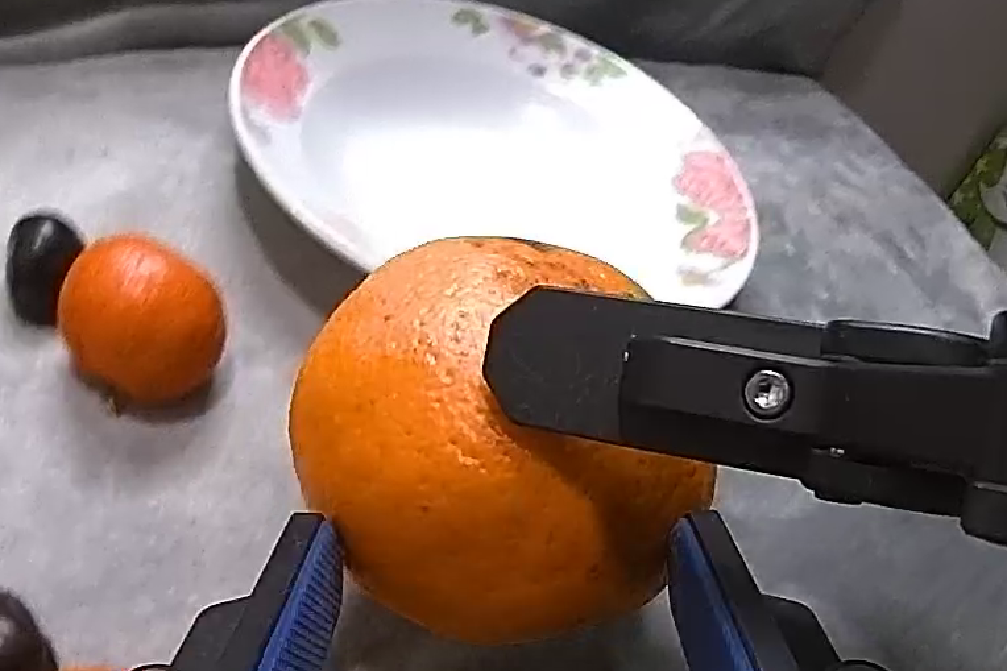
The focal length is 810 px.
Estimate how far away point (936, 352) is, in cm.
7.4
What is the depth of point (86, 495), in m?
0.158
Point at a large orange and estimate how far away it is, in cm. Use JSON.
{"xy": [481, 525], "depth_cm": 11.0}
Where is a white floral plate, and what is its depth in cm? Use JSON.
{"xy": [401, 120], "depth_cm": 27.9}
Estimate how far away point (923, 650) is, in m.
0.195
